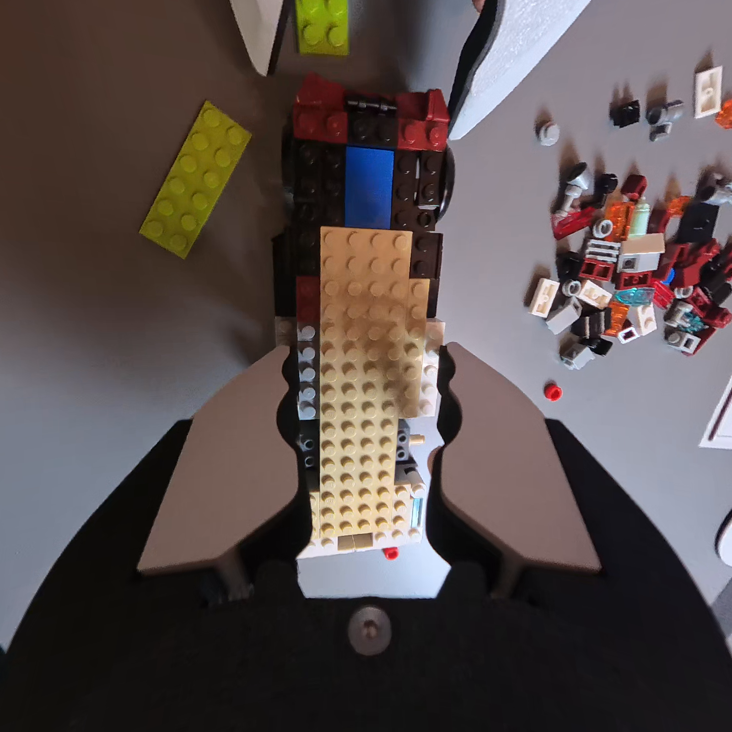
Tell me which of the surface at 632,346 and the surface at 667,529 is more distant from the lens.
It would be the surface at 667,529.
If I'm looking through this camera, how far away is the surface at 217,329?
Depth: 146 millimetres.
The surface at 477,102 or the surface at 314,408, farther from camera?
That's the surface at 314,408.
In this photo, does the surface at 324,198 lie less than 190 millimetres from the point the shot was taken from?
yes
How far is the surface at 473,12 from where the picture was taken?
130 millimetres from the camera.
I need the actual distance from the surface at 217,329 to the surface at 632,346, not the on-screen one.
About 199 millimetres, straight-line.
